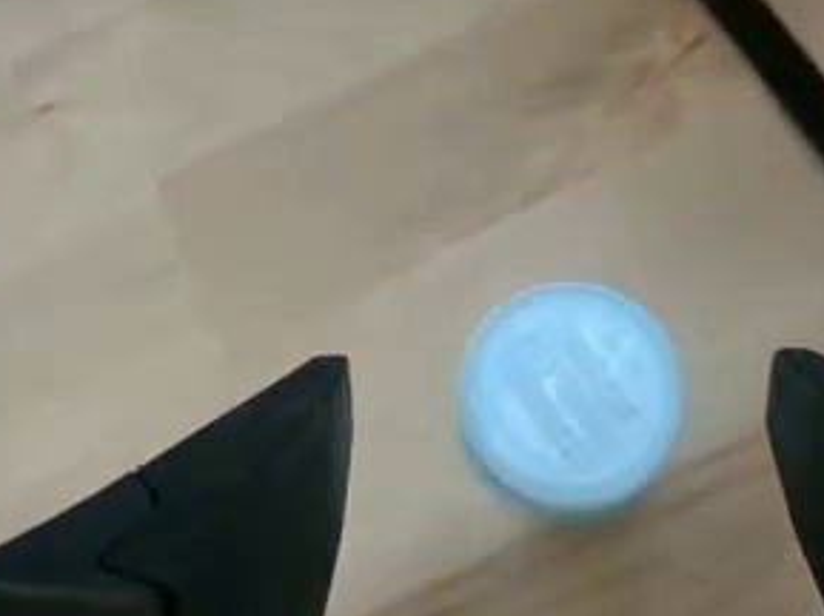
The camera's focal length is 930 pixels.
<question>need width of the white cap
Give it in cm. A rough figure will do. Leave out the unit.</question>
<answer>3</answer>
<question>The white cap is how far from the camera? Give it in cm. A rough figure will do. Leave out the unit.</question>
<answer>11</answer>
